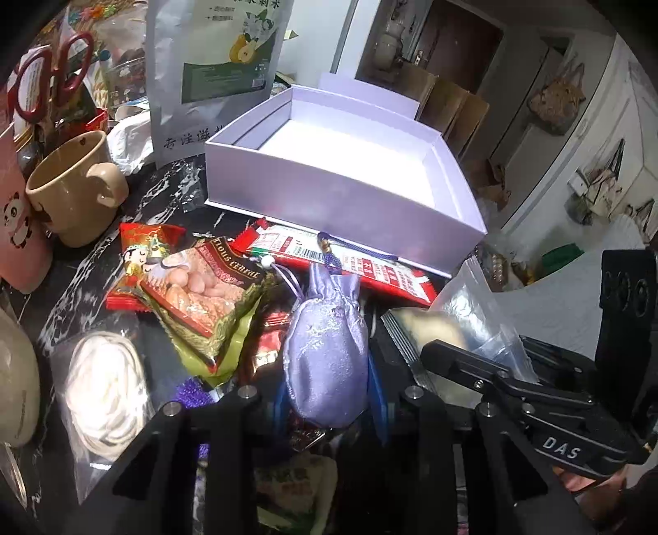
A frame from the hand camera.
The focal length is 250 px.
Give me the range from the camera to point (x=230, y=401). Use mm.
72 mm
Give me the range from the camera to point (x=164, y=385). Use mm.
111 mm
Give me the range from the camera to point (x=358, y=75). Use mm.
414 mm
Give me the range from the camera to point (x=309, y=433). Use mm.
115 mm
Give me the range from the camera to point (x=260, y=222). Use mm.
178 mm
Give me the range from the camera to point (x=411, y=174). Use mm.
295 mm
